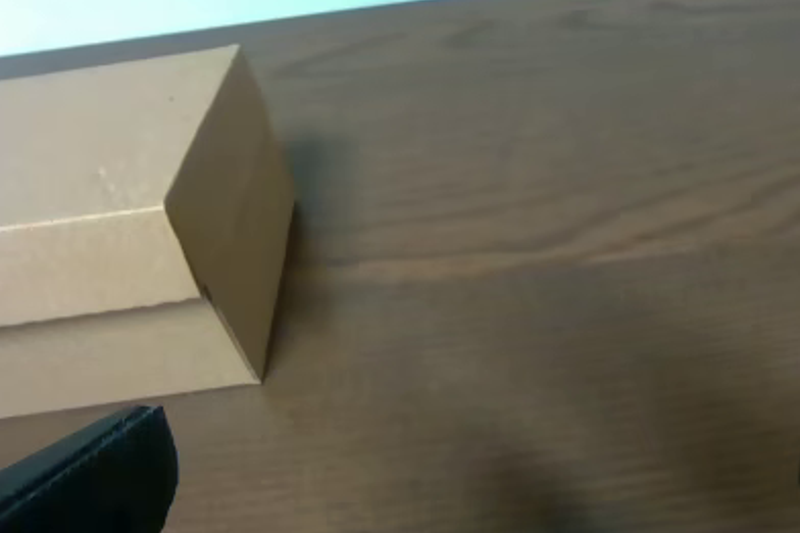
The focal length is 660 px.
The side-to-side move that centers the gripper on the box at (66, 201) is 14.9 centimeters left.
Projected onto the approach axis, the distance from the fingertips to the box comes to 14.0 centimeters.
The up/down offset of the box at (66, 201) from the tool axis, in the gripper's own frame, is 2.2 centimeters down.
